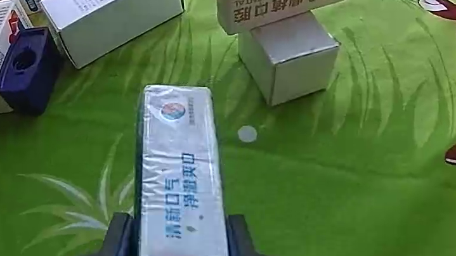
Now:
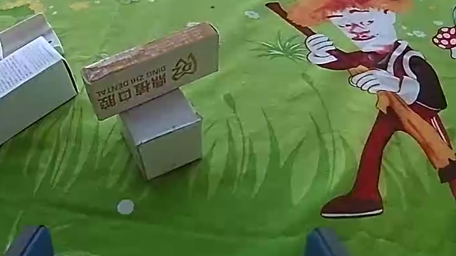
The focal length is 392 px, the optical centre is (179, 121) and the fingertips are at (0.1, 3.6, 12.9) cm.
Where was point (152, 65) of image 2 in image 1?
out of view
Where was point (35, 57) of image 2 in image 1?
out of view
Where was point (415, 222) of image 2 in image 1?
out of view
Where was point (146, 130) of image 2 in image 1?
[280, 50]
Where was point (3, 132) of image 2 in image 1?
[99, 46]
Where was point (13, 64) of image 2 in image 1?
out of view
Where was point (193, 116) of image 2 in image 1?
[330, 41]
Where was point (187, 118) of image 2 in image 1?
[324, 42]
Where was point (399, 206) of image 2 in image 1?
out of view
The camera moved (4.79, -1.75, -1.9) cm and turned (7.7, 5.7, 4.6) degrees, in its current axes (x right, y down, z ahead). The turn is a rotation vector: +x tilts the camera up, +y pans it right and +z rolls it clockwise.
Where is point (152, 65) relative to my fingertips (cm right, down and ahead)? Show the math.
In image 1: out of view, so can't triangulate
Depth: about 20.9 cm
Right of the camera = (x - centre x) * depth / focal length = (152 - 179) * 20.9 / 392 = -1.4 cm
Down from the camera = (y - centre y) * depth / focal length = (65 - 121) * 20.9 / 392 = -3.0 cm
From the fingertips = (right, down, depth) - fingertips = (-1.4, -3.0, 20.9) - (0.1, 3.6, 12.9) = (-1.5, -6.6, 8.0) cm
Would the fingertips close on that exact spot? no
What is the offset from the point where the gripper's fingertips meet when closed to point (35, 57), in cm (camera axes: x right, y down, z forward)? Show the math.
In image 1: out of view, so can't triangulate
Depth: about 26.2 cm
Right of the camera: about -10.2 cm
Down from the camera: about -4.5 cm
From the fingertips = (right, down, depth) - fingertips = (-10.2, -4.5, 26.2) - (0.1, 3.6, 12.9) = (-10.3, -8.1, 13.3) cm
Would the fingertips close on that exact spot? no
